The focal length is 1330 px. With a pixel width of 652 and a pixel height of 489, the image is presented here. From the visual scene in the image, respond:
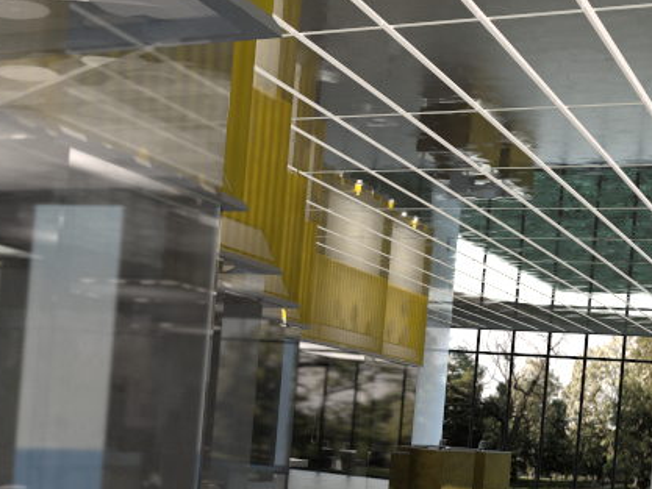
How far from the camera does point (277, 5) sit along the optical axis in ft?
41.9

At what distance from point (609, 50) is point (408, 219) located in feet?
38.5

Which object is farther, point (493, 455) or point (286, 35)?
point (493, 455)

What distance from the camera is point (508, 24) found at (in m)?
13.3

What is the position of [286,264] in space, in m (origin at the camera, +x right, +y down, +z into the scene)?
(-0.61, 0.31, 21.10)

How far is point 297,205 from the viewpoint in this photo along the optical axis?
845 inches

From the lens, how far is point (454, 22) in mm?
13246

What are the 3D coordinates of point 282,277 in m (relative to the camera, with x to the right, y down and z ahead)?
(-0.67, 0.50, 20.94)

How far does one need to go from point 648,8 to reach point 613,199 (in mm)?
10026

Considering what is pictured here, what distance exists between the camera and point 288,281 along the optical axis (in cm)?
2119

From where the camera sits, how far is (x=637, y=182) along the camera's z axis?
21023mm

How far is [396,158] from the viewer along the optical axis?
19961 millimetres

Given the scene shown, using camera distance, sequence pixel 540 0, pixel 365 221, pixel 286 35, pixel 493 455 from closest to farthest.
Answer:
pixel 540 0, pixel 286 35, pixel 365 221, pixel 493 455

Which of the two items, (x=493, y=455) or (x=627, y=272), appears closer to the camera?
(x=627, y=272)

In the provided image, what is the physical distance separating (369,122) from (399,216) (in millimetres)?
7887

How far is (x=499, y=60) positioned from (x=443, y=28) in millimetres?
1257

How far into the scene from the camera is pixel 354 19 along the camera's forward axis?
43.2 ft

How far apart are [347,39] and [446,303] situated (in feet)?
96.5

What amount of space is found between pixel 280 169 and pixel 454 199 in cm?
722

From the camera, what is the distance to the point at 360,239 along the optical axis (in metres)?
28.9

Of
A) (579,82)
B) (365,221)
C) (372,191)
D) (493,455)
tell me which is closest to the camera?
(579,82)

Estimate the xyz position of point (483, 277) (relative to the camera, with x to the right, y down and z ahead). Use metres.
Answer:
(3.64, 0.87, 34.77)
